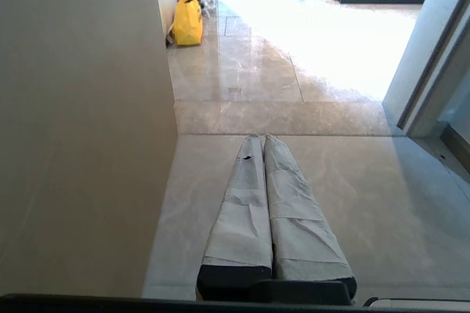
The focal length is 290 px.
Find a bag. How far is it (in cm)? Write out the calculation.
Position in the image: (188, 21)
Opposite edges: (173, 20), (202, 20)
Size in pixels = 202 - 173 = 29 px
Physical size ~ 18.4 cm
Depth = focal length * physical size / size in pixels = 290 * 18.4 / 29 = 184.0 cm
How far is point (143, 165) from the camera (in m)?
0.73
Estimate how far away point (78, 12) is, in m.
0.42
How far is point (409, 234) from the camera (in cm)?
85.2
